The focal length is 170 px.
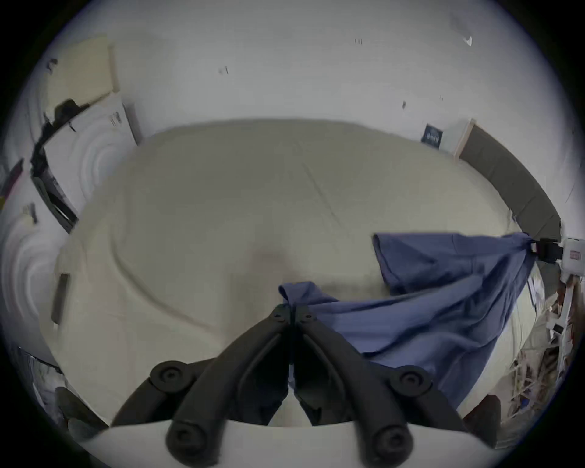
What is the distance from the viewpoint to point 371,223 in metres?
0.315

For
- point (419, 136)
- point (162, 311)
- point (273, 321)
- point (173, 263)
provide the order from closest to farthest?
point (273, 321)
point (162, 311)
point (173, 263)
point (419, 136)

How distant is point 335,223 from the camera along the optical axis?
308 millimetres

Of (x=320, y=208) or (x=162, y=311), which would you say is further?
(x=320, y=208)

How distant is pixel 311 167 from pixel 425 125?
1.002 metres

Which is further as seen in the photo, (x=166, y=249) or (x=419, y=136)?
(x=419, y=136)

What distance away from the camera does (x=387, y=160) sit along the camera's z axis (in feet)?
1.676

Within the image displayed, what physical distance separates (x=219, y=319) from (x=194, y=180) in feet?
1.109

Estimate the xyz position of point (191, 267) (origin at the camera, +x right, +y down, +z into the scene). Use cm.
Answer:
(-16.1, 5.2, 24.0)

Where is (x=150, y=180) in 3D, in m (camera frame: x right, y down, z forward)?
(-0.418, -0.159, 0.379)

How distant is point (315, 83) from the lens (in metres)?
0.632

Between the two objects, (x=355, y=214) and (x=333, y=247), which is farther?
(x=355, y=214)

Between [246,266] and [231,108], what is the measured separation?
0.889m

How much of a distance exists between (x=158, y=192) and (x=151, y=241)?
0.541ft

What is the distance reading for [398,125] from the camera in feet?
2.550

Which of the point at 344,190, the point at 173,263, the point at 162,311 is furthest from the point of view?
the point at 344,190

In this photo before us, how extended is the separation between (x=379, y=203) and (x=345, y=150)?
10.29 inches

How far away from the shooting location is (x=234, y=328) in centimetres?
19.6

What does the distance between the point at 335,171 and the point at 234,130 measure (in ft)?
1.557

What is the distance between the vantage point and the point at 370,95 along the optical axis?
65.8 centimetres

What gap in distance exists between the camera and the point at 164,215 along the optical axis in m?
0.301

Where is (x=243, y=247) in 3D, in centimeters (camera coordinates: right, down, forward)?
(-7.8, 2.1, 26.8)

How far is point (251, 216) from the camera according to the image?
1.010ft
